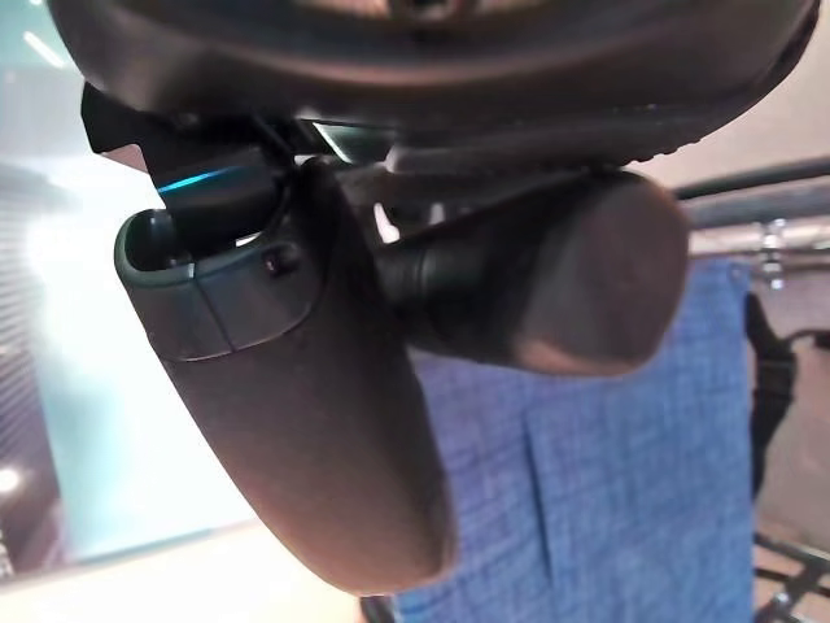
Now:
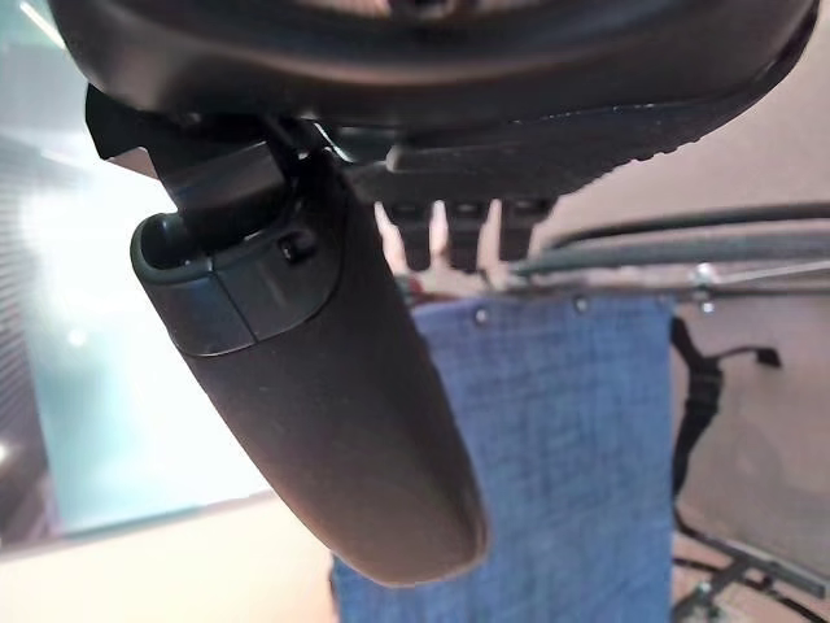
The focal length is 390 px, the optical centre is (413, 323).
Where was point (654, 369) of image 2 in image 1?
[730, 354]
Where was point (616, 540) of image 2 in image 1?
[704, 552]
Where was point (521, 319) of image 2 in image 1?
hidden
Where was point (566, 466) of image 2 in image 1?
[647, 468]
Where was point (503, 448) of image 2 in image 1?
[579, 449]
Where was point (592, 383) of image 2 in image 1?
[667, 371]
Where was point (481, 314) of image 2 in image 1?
hidden
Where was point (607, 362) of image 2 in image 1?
[681, 347]
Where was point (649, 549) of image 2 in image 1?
[737, 560]
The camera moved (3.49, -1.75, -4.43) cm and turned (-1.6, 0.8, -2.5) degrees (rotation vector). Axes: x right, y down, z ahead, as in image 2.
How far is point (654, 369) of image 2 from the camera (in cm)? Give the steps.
Match in image 1: (730, 354)
Lens distortion: small
Without the rotation = (730, 354) rotated by (1.6, -0.8, 2.5) degrees = (719, 356)
Shift in x = 719 - 654 = 65 px
Pixels from centre = 719 - 413 = 306 px
Depth = (focal length * move right - pixels from centre * move ahead) / shift = (390 * 3.49 - 306 * (-4.43)) / 65 = (1361.1 - (-1355.58)) / 65 = 2716.68 / 65 = 41.8 cm
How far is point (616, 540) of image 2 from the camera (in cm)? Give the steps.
Match in image 1: (704, 552)
Lens distortion: small
Without the rotation = (704, 552) rotated by (1.6, -0.8, 2.5) degrees = (681, 547)
Shift in x = 681 - 616 = 65 px
Pixels from centre = 681 - 413 = 268 px
Depth = (focal length * move right - pixels from centre * move ahead) / shift = (390 * 3.49 - 268 * (-4.43)) / 65 = (1361.1 - (-1187.24)) / 65 = 2548.34 / 65 = 39.2 cm
